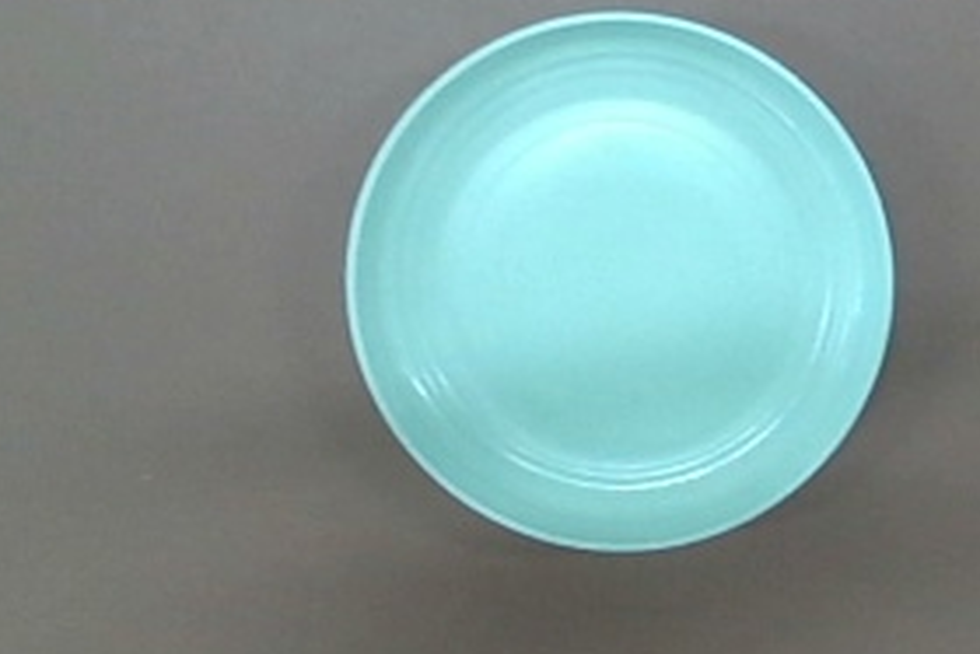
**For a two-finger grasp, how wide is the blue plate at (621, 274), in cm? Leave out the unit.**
19.6

